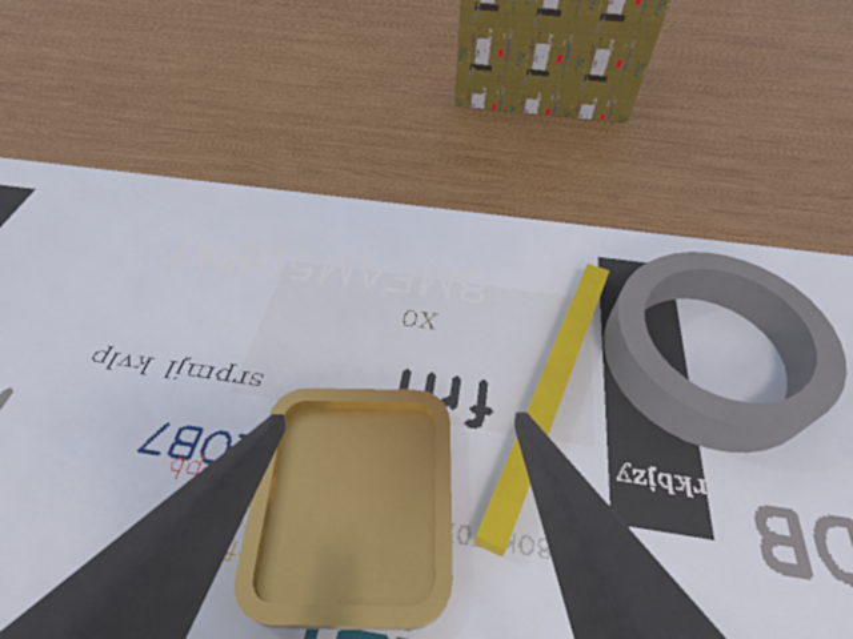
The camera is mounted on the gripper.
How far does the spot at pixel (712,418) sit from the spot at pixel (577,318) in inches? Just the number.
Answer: 3.0
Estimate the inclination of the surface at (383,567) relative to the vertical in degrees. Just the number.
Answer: 90
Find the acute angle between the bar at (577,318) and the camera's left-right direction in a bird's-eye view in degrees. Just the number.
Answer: 64
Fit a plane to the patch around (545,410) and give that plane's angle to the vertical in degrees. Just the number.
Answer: 90
